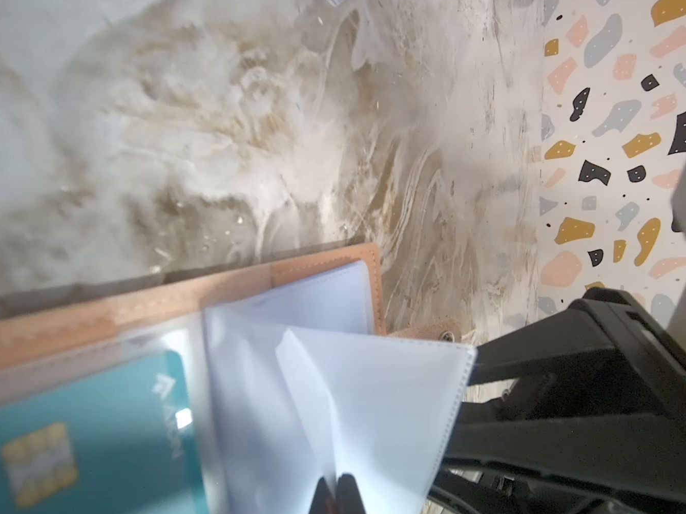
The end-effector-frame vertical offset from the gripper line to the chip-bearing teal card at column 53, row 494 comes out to 0.034 meters up.
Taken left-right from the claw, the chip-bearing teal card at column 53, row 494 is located 0.048 meters left.
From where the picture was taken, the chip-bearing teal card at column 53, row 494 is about 0.059 meters away.
